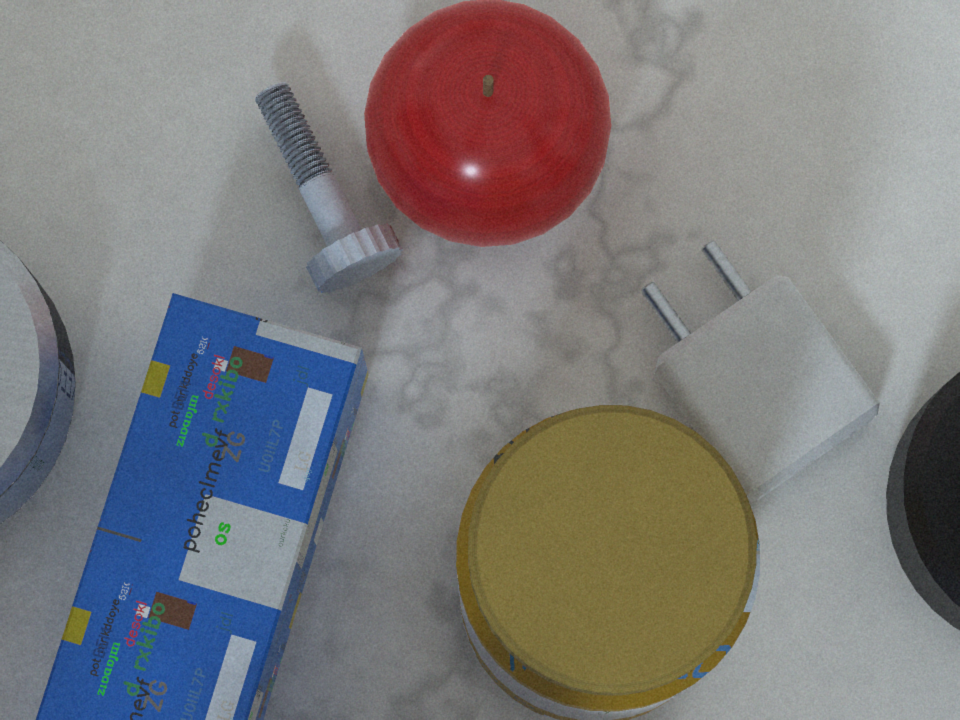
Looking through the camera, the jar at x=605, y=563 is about 53.9 cm away.
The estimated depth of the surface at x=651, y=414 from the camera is 54.6 cm.
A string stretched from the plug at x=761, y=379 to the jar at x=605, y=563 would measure 12.1 cm.
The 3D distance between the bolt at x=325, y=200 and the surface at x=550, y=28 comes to 7.3 cm.
